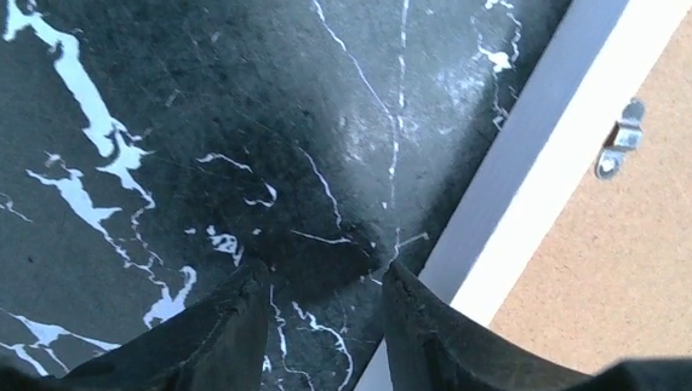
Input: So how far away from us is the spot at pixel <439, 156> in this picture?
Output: 14.6 centimeters
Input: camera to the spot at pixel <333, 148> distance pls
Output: 13.8 centimeters
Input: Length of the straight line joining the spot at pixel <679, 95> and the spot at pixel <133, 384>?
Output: 15.7 centimeters
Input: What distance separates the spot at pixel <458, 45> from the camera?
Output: 13.4 centimeters
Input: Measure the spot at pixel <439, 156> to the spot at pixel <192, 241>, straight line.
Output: 7.1 centimeters
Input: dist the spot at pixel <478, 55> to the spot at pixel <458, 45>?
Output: 0.6 centimeters
